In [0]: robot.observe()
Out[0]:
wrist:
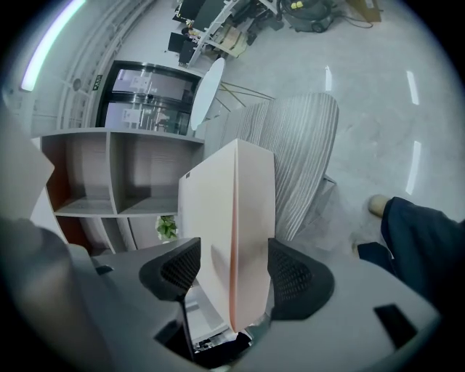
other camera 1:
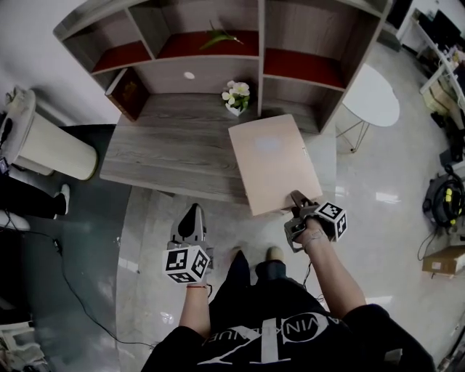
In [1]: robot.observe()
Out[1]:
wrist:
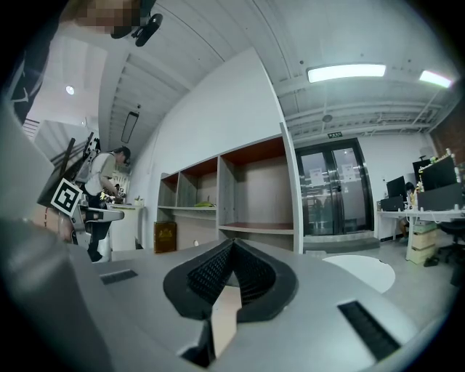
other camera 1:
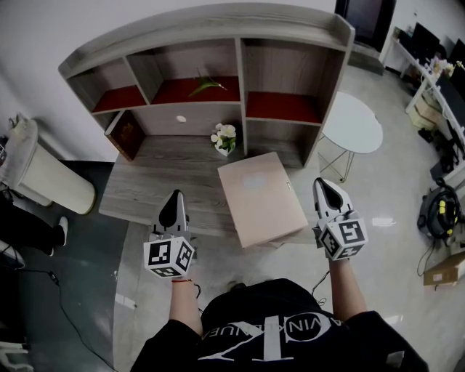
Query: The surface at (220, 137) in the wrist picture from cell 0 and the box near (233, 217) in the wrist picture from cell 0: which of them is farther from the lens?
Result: the surface at (220, 137) in the wrist picture from cell 0
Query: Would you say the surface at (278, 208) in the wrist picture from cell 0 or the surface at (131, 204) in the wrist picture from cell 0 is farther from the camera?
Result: the surface at (131, 204) in the wrist picture from cell 0
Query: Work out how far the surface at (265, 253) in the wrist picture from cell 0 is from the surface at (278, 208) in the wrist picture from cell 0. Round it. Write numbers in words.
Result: two inches
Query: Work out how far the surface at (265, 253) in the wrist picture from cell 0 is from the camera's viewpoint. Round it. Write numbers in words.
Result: four inches
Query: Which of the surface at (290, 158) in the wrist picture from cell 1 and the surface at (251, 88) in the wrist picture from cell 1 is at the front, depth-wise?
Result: the surface at (290, 158) in the wrist picture from cell 1
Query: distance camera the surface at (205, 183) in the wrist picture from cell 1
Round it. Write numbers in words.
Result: twenty-six inches
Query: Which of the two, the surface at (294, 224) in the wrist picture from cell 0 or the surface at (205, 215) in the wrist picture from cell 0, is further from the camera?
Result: the surface at (205, 215) in the wrist picture from cell 0
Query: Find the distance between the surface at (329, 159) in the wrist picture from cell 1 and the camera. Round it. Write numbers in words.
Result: ninety inches
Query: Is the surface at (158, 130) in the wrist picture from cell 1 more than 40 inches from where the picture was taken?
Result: yes
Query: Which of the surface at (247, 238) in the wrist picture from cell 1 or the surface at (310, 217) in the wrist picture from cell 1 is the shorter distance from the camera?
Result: the surface at (247, 238) in the wrist picture from cell 1
